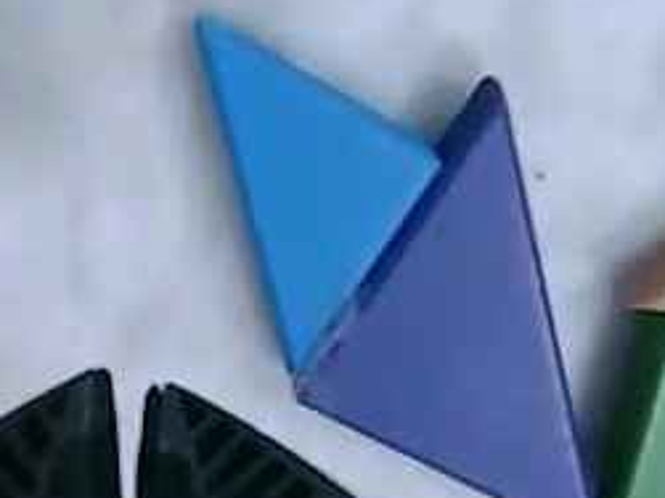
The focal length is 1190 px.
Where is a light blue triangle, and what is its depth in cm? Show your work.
Position in the image: (321, 186)
Edge pixels: (241, 198), (430, 146)
Size in pixels = √((430 - 241)² + (198 - 146)²) = 196 px
Actual size ≈ 2.3 cm
Depth = focal length × actual size / size in pixels = 1190 × 2.3 / 196 = 14.0 cm
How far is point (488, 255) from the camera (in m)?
0.144
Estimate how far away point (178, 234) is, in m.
0.155
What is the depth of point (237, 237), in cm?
15.5
